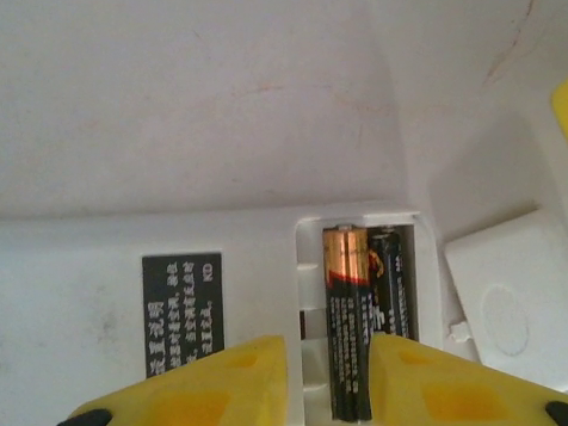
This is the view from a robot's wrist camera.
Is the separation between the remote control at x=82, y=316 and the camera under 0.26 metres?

yes

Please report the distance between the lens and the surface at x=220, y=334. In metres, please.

About 0.106 metres from the camera.

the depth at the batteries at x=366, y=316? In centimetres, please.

It's roughly 10.8 centimetres from the lens.

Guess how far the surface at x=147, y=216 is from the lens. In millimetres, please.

116 millimetres or so.

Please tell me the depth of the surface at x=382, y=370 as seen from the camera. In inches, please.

It's roughly 3.1 inches from the lens.

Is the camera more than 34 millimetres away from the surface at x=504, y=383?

yes

